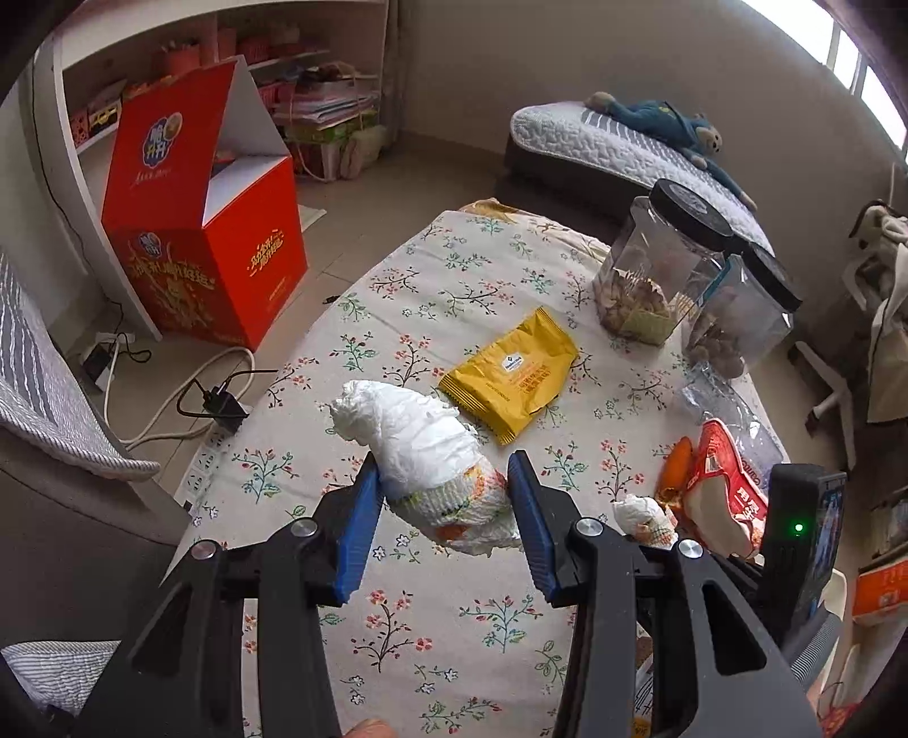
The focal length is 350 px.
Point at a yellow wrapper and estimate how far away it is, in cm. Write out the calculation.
Position in the image: (518, 372)
Endpoints: (488, 345), (548, 403)
Span in pixels = √((548 - 488)² + (403 - 345)²) = 83 px
Physical span ≈ 7.0 cm
Depth = focal length · physical span / span in pixels = 350 · 7.0 / 83 = 29.5 cm
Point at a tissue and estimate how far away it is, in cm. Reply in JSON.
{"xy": [436, 477], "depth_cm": 10.4}
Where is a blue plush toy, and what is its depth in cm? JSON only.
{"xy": [695, 137], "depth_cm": 53.8}
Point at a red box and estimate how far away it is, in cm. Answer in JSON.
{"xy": [213, 257], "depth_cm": 39.7}
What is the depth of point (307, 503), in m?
0.22
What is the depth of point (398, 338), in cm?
31.0
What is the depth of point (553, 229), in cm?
41.9
